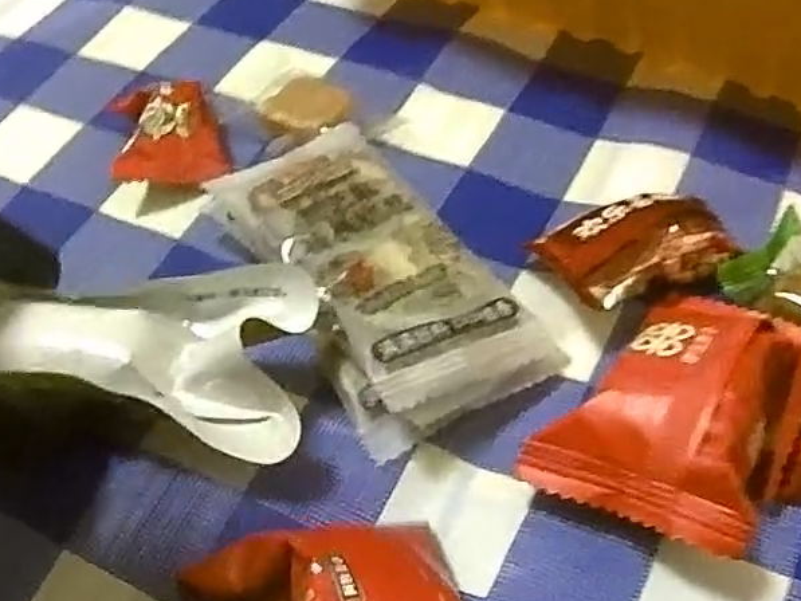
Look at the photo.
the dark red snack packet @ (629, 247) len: 4.2 cm
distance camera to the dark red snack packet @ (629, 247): 22.6 cm
